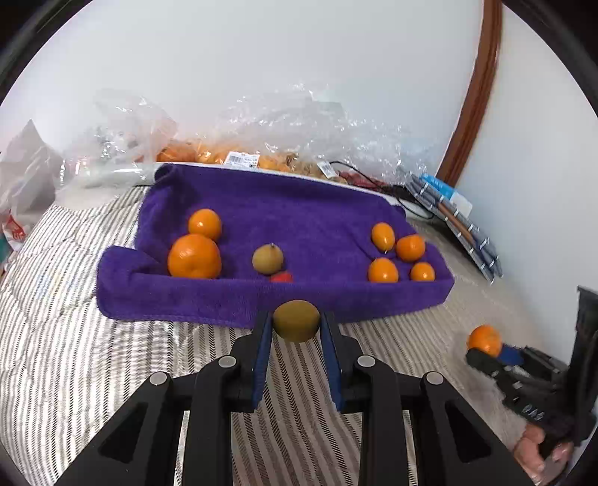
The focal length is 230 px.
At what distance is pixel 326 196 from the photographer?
1.110ft

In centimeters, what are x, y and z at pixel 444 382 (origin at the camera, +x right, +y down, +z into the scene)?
(5.1, 4.2, 5.8)

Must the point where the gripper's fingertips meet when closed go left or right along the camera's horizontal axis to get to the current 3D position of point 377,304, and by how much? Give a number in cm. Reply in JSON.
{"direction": "right", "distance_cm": 7.3}

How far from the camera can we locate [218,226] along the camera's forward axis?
0.206 metres

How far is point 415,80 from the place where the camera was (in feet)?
1.305

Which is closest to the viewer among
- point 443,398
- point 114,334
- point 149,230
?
point 443,398

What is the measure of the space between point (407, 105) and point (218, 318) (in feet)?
2.082

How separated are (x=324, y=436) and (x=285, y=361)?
0.061m

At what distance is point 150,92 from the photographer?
28.1 cm

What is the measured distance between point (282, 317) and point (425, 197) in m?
0.435

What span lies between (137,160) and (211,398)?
31.2 centimetres

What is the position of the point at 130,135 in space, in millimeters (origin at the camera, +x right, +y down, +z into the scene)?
(-220, -165, 212)

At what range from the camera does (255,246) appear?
0.745 feet

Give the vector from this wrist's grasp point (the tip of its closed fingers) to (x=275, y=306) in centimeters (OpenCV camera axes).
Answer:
(-1.4, -0.2, 2.7)

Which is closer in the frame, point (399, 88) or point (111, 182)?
point (111, 182)

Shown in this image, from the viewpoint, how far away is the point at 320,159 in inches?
15.45

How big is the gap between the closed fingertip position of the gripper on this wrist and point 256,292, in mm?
35

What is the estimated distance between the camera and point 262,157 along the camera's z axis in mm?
359

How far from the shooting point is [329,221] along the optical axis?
0.304 metres

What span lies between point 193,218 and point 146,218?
46 millimetres

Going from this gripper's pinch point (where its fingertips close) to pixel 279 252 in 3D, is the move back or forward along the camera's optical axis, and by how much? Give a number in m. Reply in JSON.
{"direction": "forward", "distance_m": 0.068}

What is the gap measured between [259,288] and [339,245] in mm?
147

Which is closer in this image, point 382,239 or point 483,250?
point 382,239

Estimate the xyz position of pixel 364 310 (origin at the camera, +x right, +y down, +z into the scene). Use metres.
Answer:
(0.061, 0.045, 0.191)

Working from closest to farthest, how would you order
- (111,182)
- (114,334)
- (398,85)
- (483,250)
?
(114,334) < (111,182) < (483,250) < (398,85)

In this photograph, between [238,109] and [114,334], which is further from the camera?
[238,109]

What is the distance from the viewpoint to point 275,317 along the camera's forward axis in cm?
11.6
